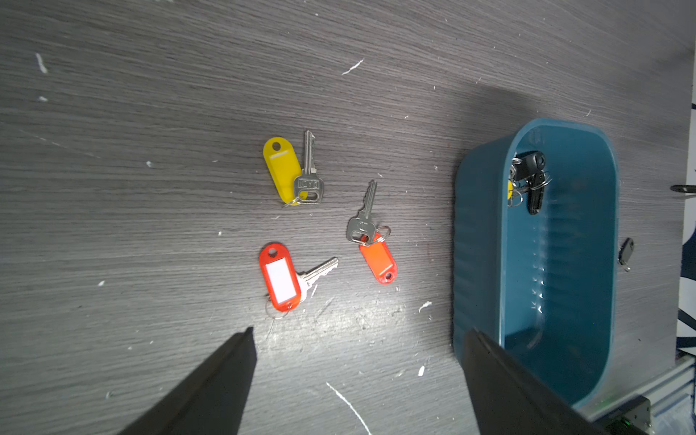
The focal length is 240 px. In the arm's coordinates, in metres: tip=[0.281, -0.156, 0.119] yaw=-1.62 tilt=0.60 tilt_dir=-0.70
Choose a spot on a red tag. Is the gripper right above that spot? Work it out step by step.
Red tag: pixel (274, 259)
Going straight down, the gripper lands at: (302, 279)
Offset right in the picture ≈ -0.021 m
Offset up in the picture ≈ 0.017 m
Picture right, in the arm's axes = (cos(yaw), sin(yaw)) = (cos(-1.62), sin(-1.62)) = (-0.049, -0.999)
Picture up, in the arm's axes = (-sin(yaw), cos(yaw)) = (0.999, -0.049)
Move = offset right × picture right + offset up × picture up = -0.021 × (-0.049, -0.999) + 0.017 × (0.999, -0.049) = (0.018, 0.020) m
Goal = tip + move = (0.281, -0.156) + (0.018, 0.020) = (0.299, -0.136) m
Distance to move = √(0.018² + 0.020²) = 0.027 m
Lined up (within 0.02 m)? 0.027 ≥ 0.02, so no
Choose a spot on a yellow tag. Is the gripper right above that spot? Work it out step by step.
Yellow tag: pixel (281, 159)
Going straight down, the gripper lands at: (302, 279)
Offset right in the picture ≈ -0.016 m
Offset up in the picture ≈ 0.086 m
Picture right, in the arm's axes = (cos(yaw), sin(yaw)) = (cos(-1.62), sin(-1.62)) = (-0.049, -0.999)
Picture up, in the arm's axes = (-sin(yaw), cos(yaw)) = (0.999, -0.049)
Move = offset right × picture right + offset up × picture up = -0.016 × (-0.049, -0.999) + 0.086 × (0.999, -0.049) = (0.087, 0.012) m
Goal = tip + move = (0.281, -0.156) + (0.087, 0.012) = (0.368, -0.144) m
Distance to move = √(0.087² + 0.012²) = 0.088 m
Lined up (within 0.02 m)? 0.088 ≥ 0.02, so no
